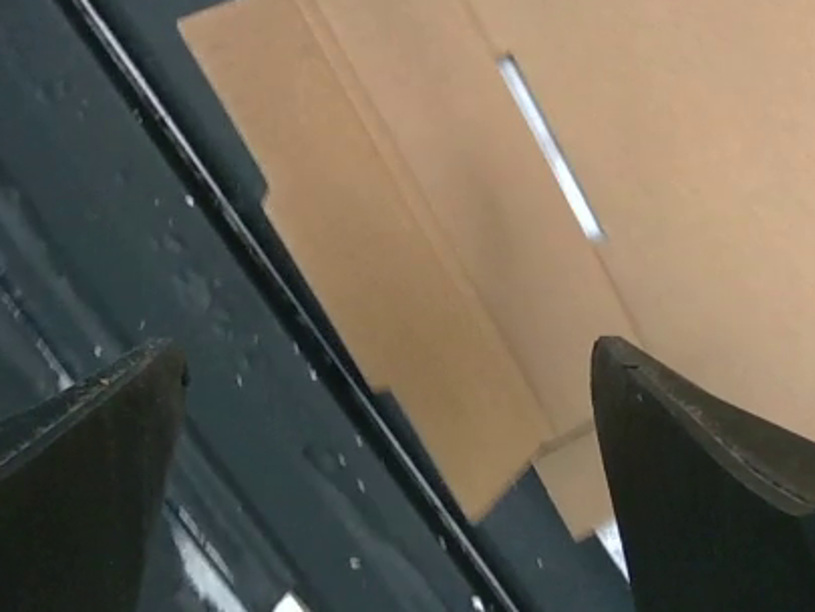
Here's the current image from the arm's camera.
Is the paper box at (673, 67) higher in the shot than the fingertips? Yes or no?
Yes.
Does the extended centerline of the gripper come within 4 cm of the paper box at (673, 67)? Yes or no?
No
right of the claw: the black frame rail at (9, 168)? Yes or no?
No
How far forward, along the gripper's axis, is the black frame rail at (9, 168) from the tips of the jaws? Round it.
Roughly 7 cm ahead of the tips.
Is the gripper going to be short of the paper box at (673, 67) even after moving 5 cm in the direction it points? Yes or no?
Yes
